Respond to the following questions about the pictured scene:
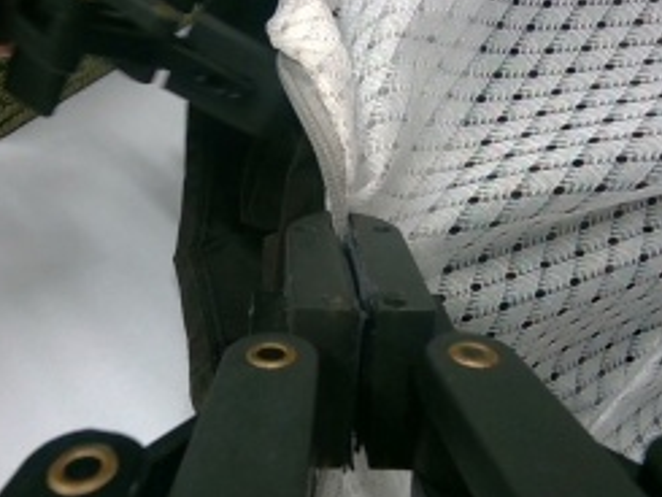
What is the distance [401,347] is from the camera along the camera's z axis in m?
0.08

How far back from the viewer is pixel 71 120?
310 millimetres

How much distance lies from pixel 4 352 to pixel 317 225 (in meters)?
0.19

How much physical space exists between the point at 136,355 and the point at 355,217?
0.15 m

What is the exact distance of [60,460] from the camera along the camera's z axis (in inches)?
2.22

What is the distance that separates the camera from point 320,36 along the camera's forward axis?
125 mm

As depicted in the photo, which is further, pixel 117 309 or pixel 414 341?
pixel 117 309

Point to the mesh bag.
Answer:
(595, 106)

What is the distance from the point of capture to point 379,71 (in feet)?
0.41

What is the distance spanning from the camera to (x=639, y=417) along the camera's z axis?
0.18 meters

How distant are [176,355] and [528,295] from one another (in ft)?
0.43

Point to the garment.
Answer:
(503, 136)

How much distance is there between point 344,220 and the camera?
0.360 ft

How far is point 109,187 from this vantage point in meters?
0.28

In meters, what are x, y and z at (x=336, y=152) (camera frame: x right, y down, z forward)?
(0.001, -0.019, 0.114)

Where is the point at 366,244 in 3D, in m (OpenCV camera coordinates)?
(0.005, -0.001, 0.095)

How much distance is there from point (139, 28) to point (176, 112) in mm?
161

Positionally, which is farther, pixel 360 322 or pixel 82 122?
pixel 82 122

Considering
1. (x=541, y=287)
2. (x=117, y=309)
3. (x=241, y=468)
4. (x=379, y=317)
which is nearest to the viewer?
(x=241, y=468)
